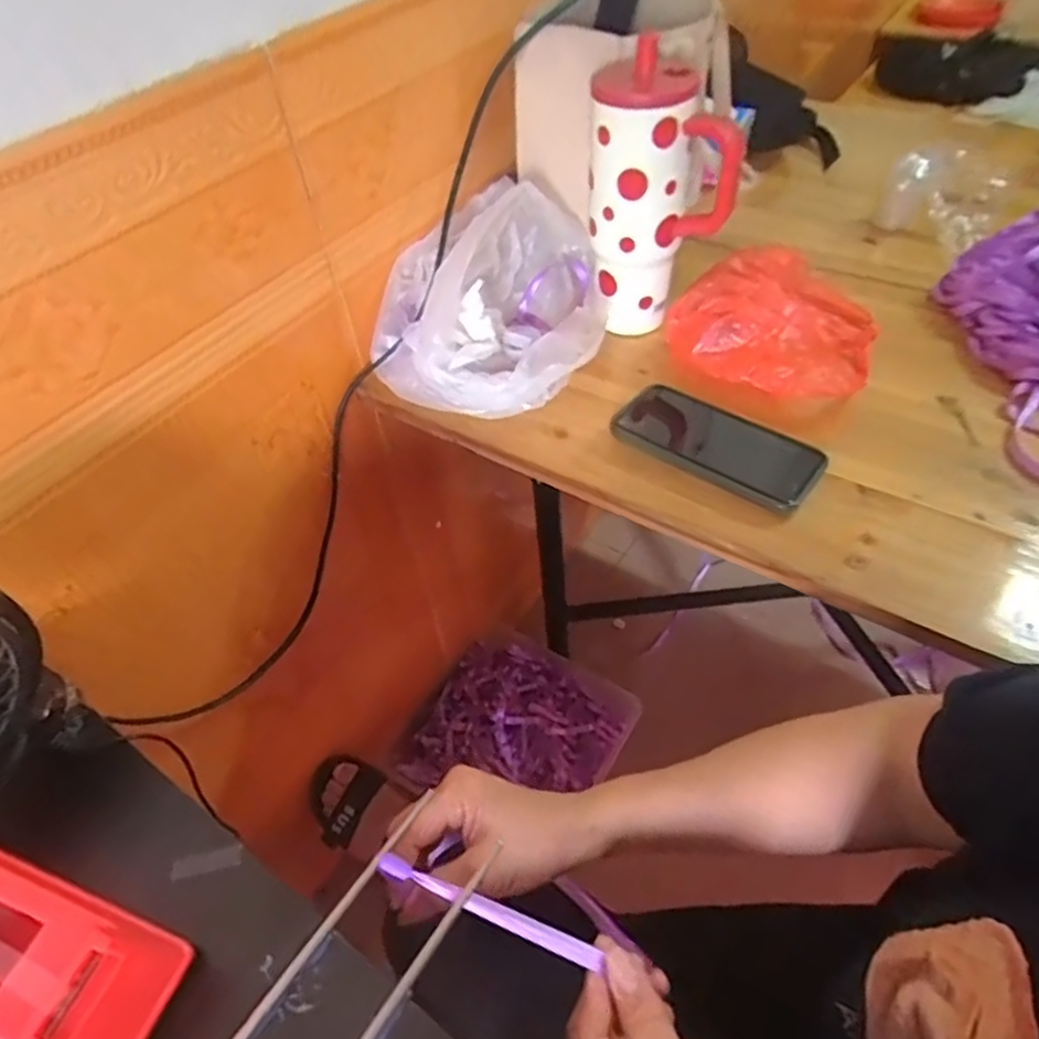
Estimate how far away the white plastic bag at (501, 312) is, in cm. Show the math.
Opposite edges: (498, 179), (498, 419)
Actual size: about 22.4 cm
Size in the image = 419 - 179 = 240 px
Focal length: about 690 px
Distance from the camera = focal length * actual size / size in the image = 690 * 22.4 / 240 = 64.4 cm
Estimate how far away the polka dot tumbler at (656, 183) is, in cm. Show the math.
Opposite edges: (646, 32), (646, 335)
Actual size: about 25.8 cm
Size in the image = 335 - 32 = 303 px
Distance from the camera = focal length * actual size / size in the image = 690 * 25.8 / 303 = 58.8 cm
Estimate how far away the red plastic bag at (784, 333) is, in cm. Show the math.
Opposite edges: (664, 326), (877, 326)
Actual size: about 19.4 cm
Size in the image = 877 - 664 = 213 px
Distance from the camera = focal length * actual size / size in the image = 690 * 19.4 / 213 = 62.8 cm
